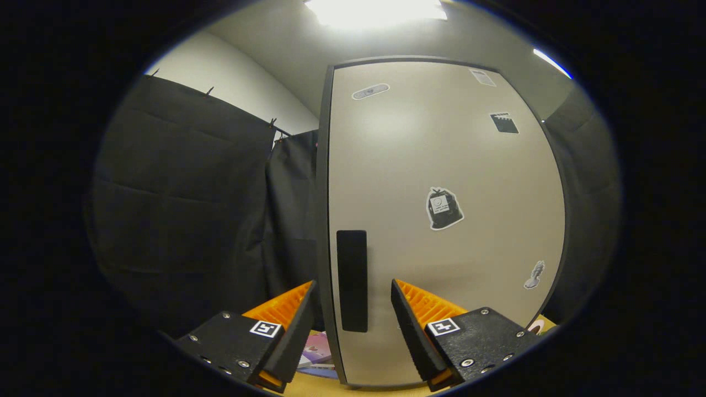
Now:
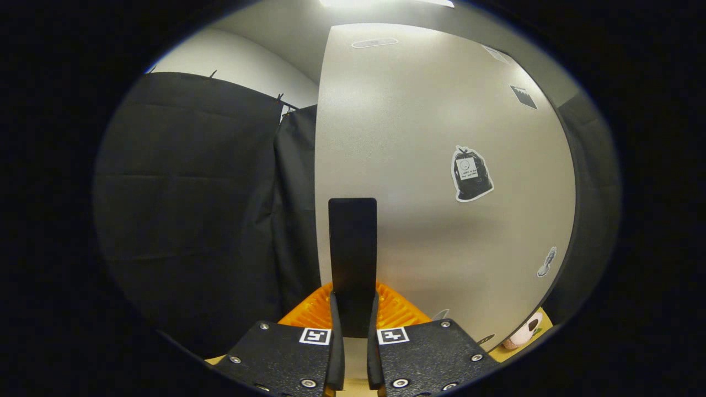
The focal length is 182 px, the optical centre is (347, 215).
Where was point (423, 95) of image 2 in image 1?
[404, 137]
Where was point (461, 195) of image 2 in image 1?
[434, 225]
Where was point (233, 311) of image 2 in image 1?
hidden
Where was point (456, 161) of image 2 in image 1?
[430, 199]
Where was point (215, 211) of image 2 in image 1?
[208, 234]
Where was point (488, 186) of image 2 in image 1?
[459, 216]
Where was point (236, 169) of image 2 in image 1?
[229, 194]
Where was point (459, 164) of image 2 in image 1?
[433, 202]
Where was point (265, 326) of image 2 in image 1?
on the gripper
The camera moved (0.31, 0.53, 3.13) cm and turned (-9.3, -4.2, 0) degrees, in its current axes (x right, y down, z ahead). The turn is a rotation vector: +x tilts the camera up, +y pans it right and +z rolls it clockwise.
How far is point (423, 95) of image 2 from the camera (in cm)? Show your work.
Match in image 1: (404, 137)
Lens distortion: too large to triangulate
Depth by eye: about 14.2 cm
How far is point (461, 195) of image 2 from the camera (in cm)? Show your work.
Match in image 1: (434, 225)
Lens distortion: too large to triangulate
Depth by eye: about 14.5 cm
